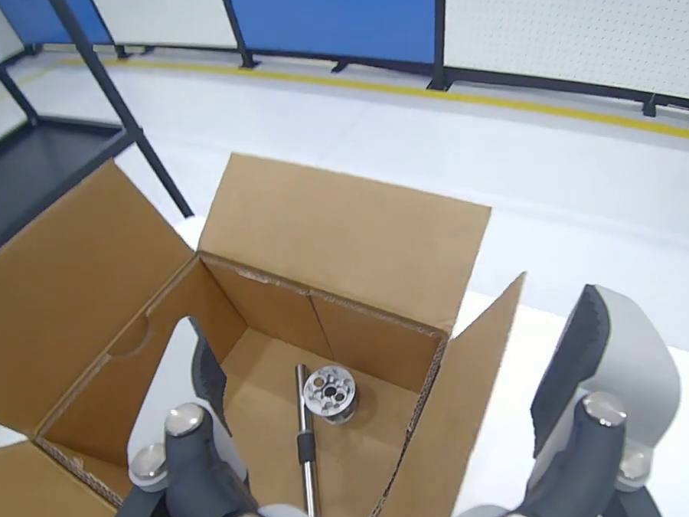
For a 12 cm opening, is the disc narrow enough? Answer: yes
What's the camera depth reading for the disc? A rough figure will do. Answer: around 44 cm
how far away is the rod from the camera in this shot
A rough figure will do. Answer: around 42 cm
